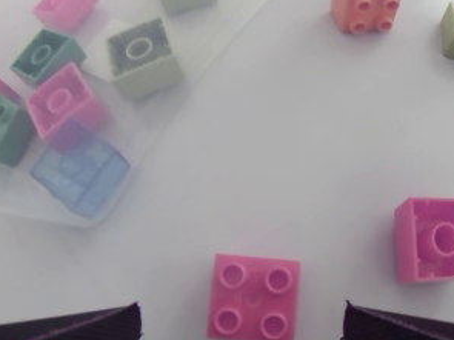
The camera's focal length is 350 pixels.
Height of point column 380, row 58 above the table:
0.0 inches.
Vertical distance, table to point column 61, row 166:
1.0 inches.
